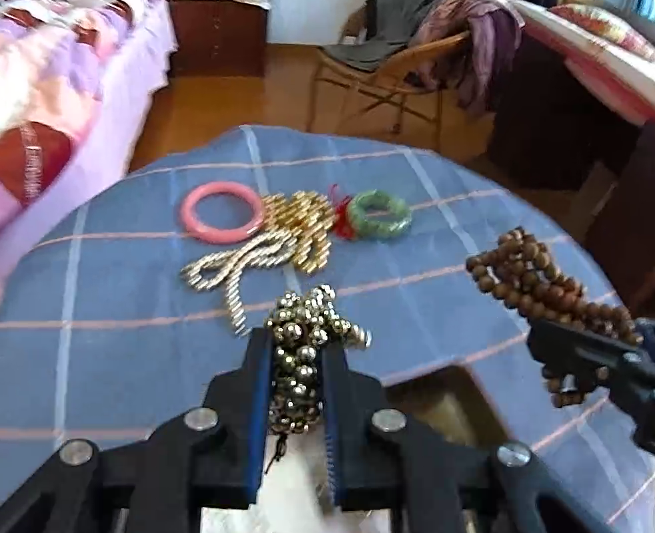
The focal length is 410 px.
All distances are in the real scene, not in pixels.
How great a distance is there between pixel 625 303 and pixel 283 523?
1311 mm

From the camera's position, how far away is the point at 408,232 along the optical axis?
1.313 feet

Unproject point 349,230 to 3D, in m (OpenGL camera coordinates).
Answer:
(0.021, 0.034, -0.387)

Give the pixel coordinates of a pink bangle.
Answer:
(223, 214)

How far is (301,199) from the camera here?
392mm

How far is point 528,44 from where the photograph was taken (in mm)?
1336

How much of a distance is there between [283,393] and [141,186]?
0.332 m

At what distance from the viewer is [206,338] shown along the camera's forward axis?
28.8 centimetres

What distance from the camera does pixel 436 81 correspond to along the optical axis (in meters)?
1.209

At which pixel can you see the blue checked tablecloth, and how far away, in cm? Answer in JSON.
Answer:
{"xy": [106, 318], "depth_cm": 27.7}

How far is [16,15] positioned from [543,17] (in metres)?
2.045

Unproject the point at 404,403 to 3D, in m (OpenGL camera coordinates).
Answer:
(0.054, -0.094, -0.267)

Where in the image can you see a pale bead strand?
(233, 264)

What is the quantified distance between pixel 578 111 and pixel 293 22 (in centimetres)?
170.5

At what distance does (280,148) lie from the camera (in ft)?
1.502

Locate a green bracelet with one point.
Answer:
(379, 214)

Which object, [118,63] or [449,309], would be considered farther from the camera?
[118,63]

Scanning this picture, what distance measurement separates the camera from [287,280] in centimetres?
33.7

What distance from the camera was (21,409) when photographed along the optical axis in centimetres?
20.7

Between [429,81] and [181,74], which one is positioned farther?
[181,74]

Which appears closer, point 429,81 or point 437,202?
point 437,202
